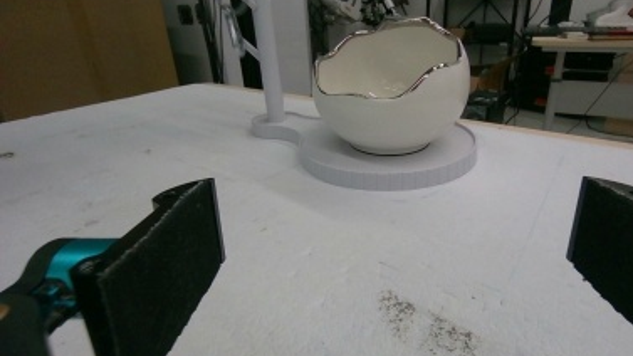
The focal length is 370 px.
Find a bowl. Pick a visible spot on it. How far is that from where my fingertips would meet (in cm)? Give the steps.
Where the fingertips would meet: pixel (384, 205), depth ≈ 11.2 cm
Bowl: pixel (392, 76), depth ≈ 35.8 cm
Ahead = object depth - fingertip depth = 35.8 - 11.2 = 24.6 cm
Right of the fingertips ≈ 2.8 cm
Down from the fingertips ≈ -10.9 cm
Distance = sqrt(ahead^2 + right^2 + down^2) = sqrt(24.6^2 + 2.8^2 + (-10.9)^2) = 27.1 cm
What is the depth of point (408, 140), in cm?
28.9
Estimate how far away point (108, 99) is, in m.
1.83
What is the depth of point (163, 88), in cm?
207.0
